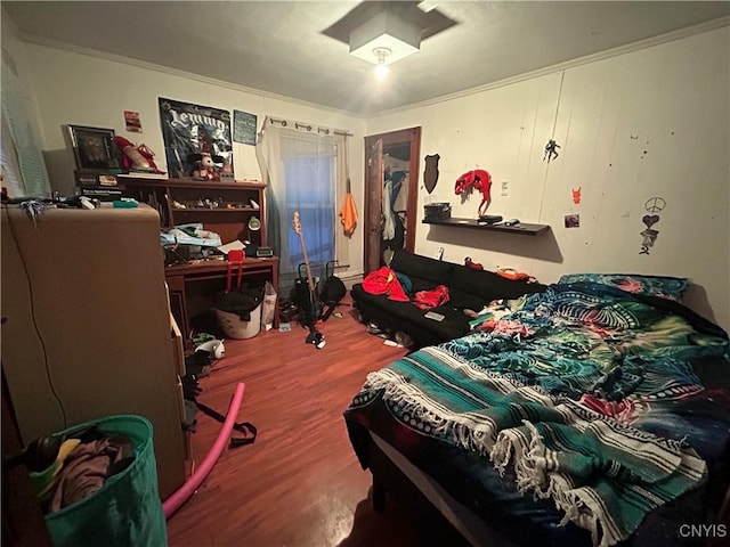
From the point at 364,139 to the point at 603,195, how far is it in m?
2.89

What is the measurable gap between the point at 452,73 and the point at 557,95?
86 cm

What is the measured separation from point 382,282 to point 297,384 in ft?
4.81

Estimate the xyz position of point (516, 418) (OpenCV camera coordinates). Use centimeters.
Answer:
(51, 49, 104)

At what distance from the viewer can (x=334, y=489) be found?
149 centimetres

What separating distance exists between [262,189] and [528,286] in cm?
273

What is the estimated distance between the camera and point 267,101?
3.27 meters

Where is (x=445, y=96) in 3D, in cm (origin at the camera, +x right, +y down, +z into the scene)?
(84, -185, 318)

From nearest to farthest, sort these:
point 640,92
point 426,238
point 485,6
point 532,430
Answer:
point 532,430, point 485,6, point 640,92, point 426,238

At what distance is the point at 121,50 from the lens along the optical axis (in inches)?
93.4

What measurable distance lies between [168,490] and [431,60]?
10.3 feet

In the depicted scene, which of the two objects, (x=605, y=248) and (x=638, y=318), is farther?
(x=605, y=248)

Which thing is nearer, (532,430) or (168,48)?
(532,430)

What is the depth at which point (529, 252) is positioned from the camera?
2.78 meters

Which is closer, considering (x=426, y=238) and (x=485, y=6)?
(x=485, y=6)

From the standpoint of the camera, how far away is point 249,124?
10.5ft

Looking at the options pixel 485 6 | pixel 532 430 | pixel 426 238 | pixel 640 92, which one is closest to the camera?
pixel 532 430

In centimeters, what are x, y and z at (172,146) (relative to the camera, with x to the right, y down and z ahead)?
(-179, -119, 285)

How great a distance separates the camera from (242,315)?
111 inches

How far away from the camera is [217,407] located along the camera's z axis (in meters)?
2.01

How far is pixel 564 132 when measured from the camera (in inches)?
96.3

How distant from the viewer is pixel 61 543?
0.81 meters

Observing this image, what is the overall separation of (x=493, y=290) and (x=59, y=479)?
282 cm
